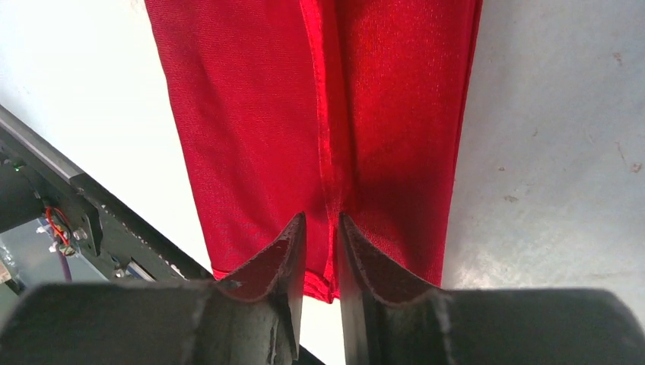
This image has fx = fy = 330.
Prompt: Is the red cloth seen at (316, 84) beyond where the jaws end up after a 2 inches advance along their pointing direction?
Response: no

